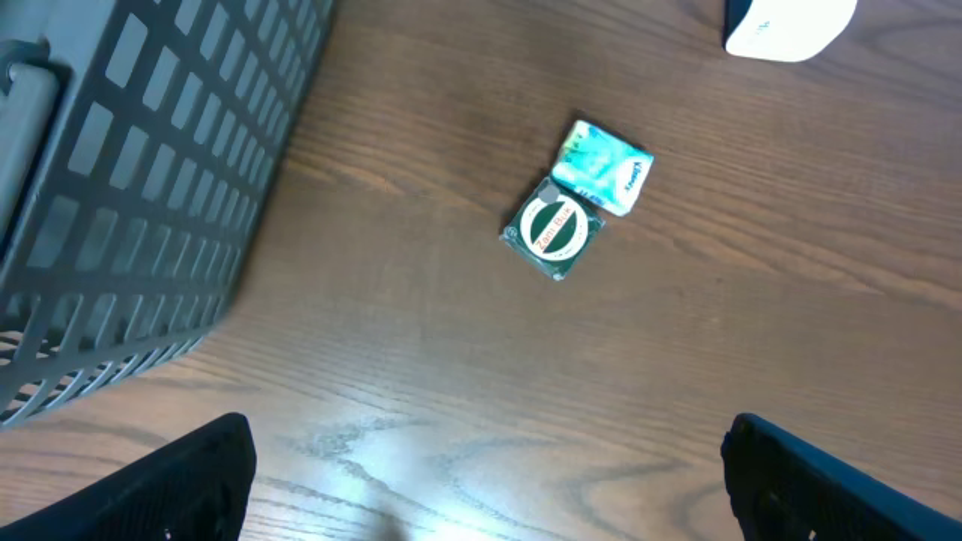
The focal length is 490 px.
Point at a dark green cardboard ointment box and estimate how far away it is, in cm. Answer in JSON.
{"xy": [552, 230], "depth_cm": 40.1}
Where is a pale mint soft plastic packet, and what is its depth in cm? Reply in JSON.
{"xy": [603, 167], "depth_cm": 40.1}
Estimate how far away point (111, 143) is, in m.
0.180
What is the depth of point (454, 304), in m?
0.415
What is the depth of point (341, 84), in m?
0.423
